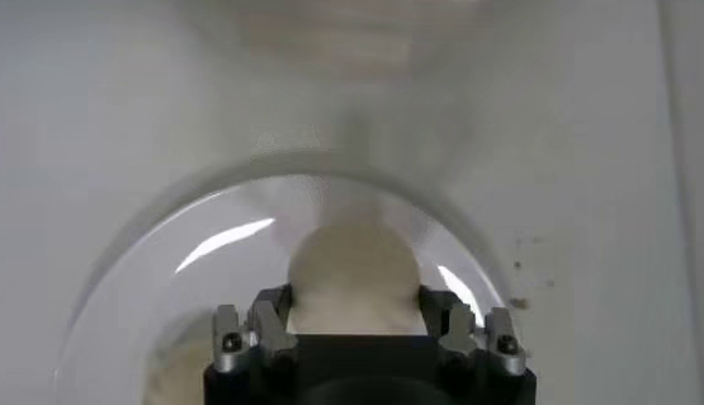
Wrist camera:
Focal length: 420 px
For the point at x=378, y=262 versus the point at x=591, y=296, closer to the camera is the point at x=378, y=262.
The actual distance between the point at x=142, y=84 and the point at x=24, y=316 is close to 187 millimetres.
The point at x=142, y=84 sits 310 millimetres from the camera.
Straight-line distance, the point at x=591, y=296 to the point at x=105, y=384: 375 millimetres.
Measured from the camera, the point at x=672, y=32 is 367 millimetres away.
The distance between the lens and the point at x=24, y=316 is 283 millimetres.
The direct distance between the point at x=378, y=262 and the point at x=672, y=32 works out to 349 millimetres.
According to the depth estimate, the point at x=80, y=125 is 301 millimetres from the camera.
